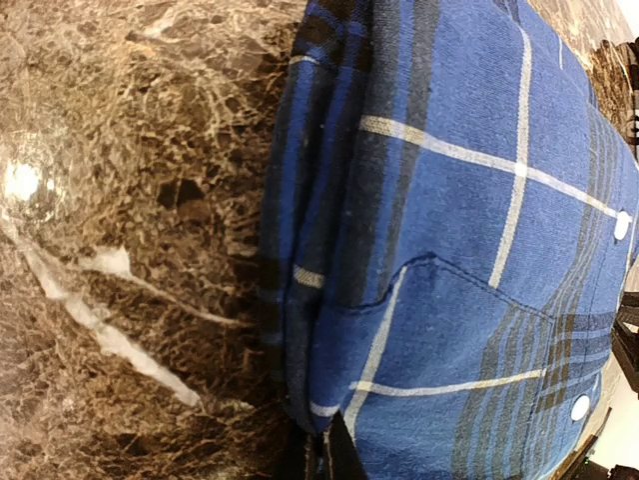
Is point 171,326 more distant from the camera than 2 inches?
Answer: Yes.
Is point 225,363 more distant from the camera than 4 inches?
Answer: No.
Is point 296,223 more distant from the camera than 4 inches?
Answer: No.
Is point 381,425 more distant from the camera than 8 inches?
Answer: No.
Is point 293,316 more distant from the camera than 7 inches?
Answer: No.
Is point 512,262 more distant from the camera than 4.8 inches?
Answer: No.
